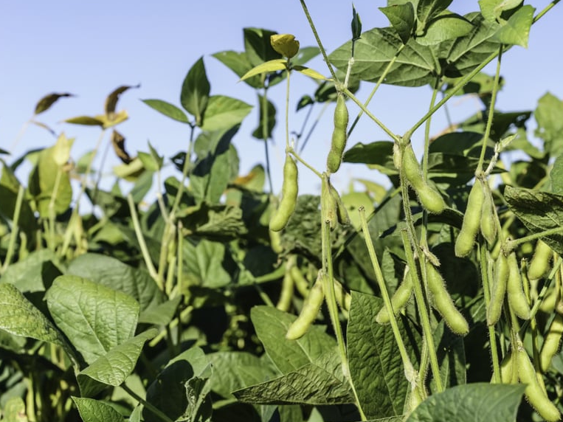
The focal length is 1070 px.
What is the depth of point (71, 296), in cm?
78.6
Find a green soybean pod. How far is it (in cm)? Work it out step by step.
Location: (338, 134)
Opposite edges: (333, 172), (343, 95)
Span in the image = √((343 - 333)² + (172 - 95)²) = 78 px
True span ≈ 4.7 cm
Depth = focal length · true span / span in the image = 1070 · 4.7 / 78 = 64.5 cm
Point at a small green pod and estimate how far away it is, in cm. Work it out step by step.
Location: (470, 220)
Opposite edges: (461, 256), (480, 180)
Span in the image = √((480 - 461)² + (256 - 180)²) = 78 px
True span ≈ 4.5 cm
Depth = focal length · true span / span in the image = 1070 · 4.5 / 78 = 61.7 cm
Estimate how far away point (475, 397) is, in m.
0.54
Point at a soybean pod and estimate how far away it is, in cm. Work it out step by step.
Location: (286, 195)
Opposite edges: (279, 230), (291, 156)
Span in the image = √((291 - 279)² + (230 - 156)²) = 75 px
True span ≈ 4.8 cm
Depth = focal length · true span / span in the image = 1070 · 4.8 / 75 = 68.5 cm
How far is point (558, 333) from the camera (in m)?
0.68
